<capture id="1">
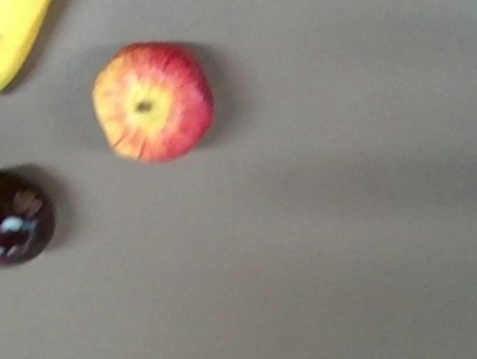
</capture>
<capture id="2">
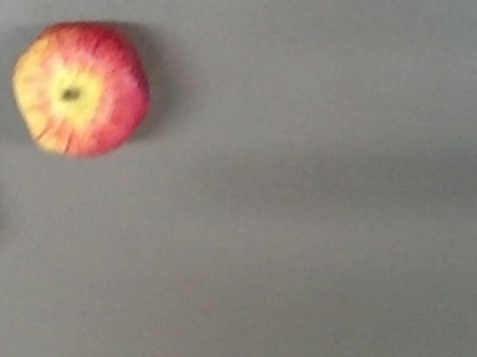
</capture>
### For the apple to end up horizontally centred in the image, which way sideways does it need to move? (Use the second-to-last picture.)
Right

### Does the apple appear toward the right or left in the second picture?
Left

